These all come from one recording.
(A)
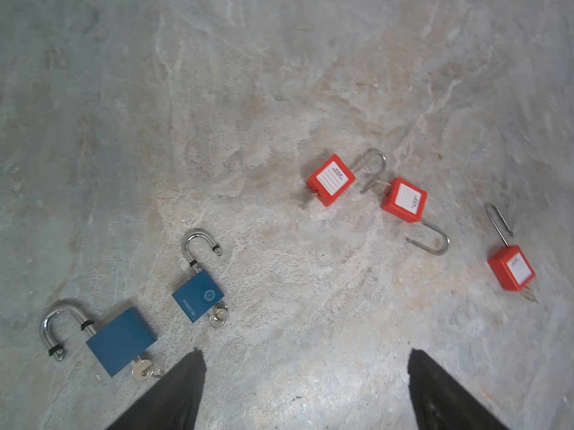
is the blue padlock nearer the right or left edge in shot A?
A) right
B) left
B
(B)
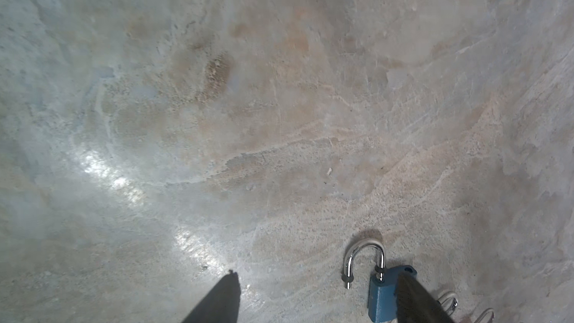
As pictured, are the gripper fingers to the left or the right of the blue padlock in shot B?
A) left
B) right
A
